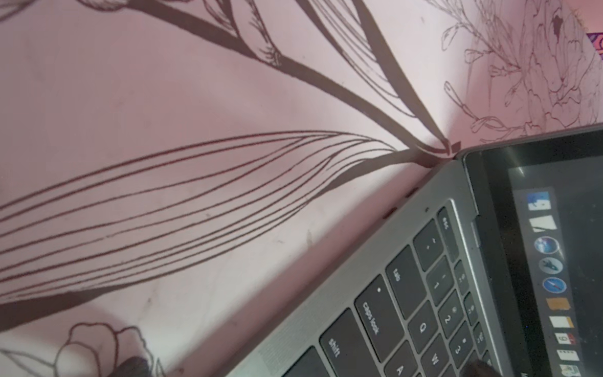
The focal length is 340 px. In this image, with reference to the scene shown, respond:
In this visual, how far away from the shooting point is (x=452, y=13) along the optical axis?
0.525 ft

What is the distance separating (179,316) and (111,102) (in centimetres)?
5.8

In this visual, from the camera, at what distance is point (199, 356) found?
10.6cm

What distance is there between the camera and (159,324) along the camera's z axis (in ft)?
0.322

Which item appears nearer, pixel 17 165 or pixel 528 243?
pixel 17 165

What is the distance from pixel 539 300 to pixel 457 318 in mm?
47

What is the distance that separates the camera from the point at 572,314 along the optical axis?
0.549 feet

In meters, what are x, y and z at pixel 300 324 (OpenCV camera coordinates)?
(0.000, 0.043, 0.116)

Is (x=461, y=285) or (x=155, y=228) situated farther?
(x=461, y=285)

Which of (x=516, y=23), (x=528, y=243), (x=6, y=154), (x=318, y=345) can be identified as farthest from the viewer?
(x=516, y=23)

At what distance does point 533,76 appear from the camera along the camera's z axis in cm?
20.7

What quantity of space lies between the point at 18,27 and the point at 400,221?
0.128 meters

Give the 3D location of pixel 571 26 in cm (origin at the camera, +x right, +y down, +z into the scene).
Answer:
(18.6, -10.4, 23.2)

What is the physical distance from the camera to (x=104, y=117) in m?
0.087

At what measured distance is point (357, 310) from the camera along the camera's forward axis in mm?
129

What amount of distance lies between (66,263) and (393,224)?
107 mm

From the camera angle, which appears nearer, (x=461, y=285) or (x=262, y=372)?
(x=262, y=372)

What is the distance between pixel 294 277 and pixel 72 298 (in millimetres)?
65

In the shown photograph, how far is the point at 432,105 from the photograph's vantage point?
0.512ft

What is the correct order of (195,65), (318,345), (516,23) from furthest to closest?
(516,23)
(318,345)
(195,65)

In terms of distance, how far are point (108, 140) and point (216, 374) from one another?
2.83 inches

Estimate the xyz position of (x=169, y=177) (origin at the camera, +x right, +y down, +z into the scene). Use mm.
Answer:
(-37, -3, 96)

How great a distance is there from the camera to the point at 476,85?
0.572ft
